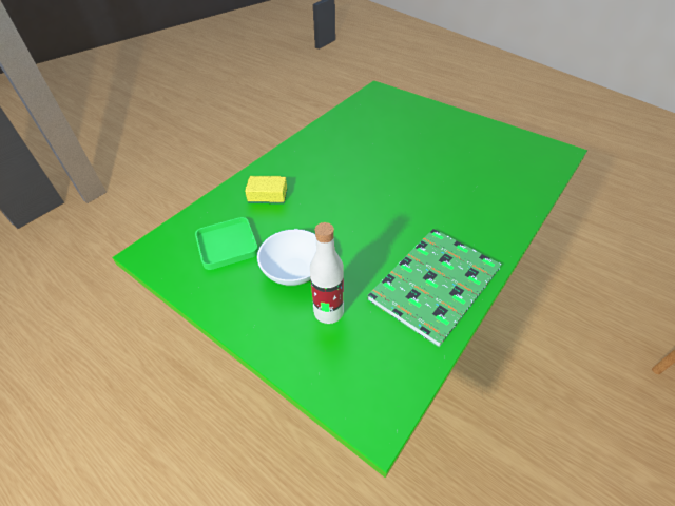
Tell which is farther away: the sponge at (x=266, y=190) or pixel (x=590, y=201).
pixel (x=590, y=201)
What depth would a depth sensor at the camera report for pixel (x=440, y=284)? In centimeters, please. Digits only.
85.5
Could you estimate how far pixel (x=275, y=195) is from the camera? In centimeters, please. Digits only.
103.2
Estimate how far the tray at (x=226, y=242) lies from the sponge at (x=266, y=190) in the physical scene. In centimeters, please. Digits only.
16.9
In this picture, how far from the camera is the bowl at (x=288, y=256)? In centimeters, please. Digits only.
92.6
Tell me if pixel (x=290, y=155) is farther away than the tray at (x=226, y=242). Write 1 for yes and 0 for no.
1
